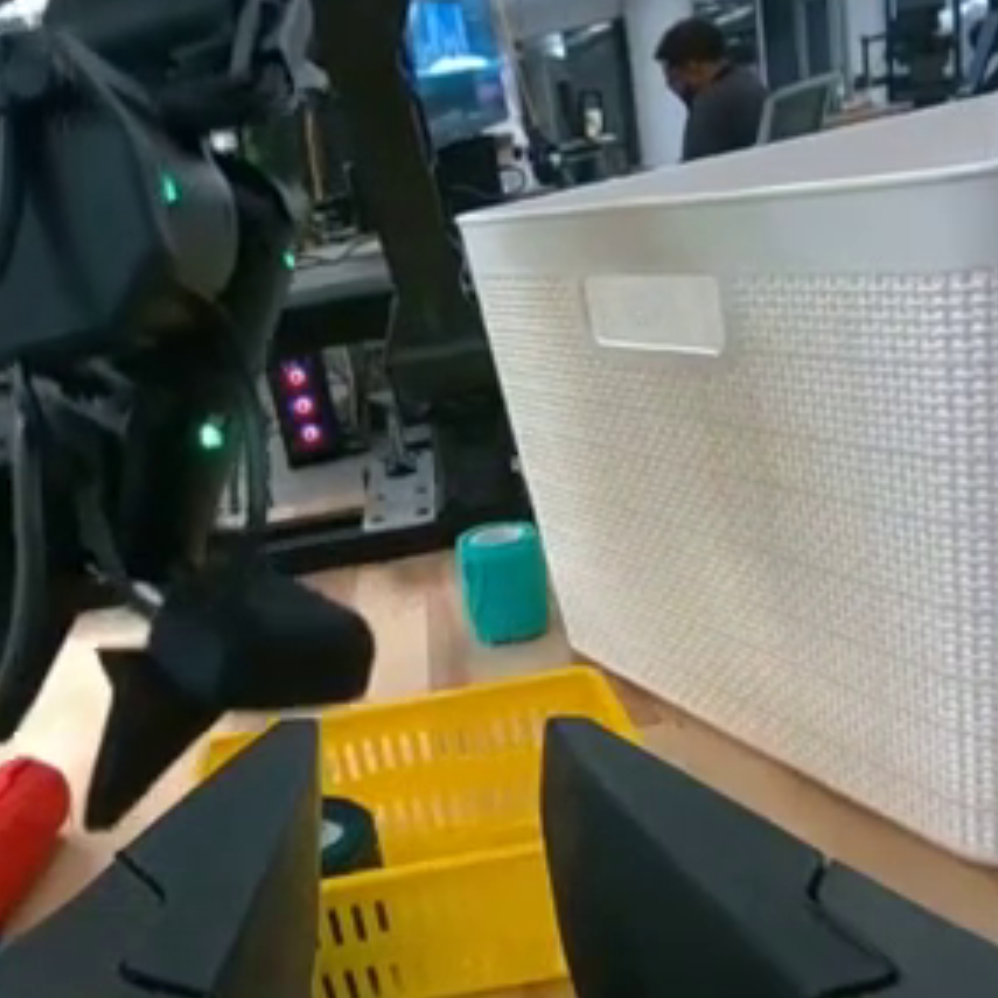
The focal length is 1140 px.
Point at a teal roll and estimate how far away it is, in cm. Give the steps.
Position in the image: (502, 579)
Endpoints: (495, 522), (512, 643)
Apparent size = sqrt((512 - 495)**2 + (643 - 522)**2) = 122 px
Physical size ~ 6.6 cm
Depth = focal length * physical size / apparent size = 1140 * 6.6 / 122 = 61.7 cm
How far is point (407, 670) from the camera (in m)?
0.610
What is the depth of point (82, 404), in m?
0.325
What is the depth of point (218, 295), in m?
0.331
